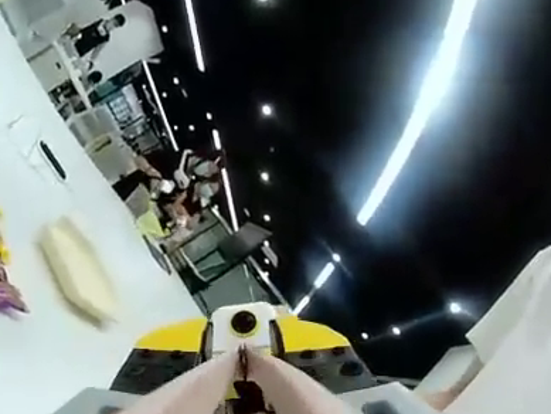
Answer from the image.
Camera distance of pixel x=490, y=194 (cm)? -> Maybe 196.2 centimetres.
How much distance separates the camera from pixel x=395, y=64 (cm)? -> I'd estimate 203.3 centimetres.
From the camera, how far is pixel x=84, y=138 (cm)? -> It's 265.3 centimetres away.
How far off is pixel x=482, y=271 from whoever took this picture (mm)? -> 2369 millimetres from the camera.
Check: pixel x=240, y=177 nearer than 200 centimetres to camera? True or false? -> False
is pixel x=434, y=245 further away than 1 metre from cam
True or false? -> True
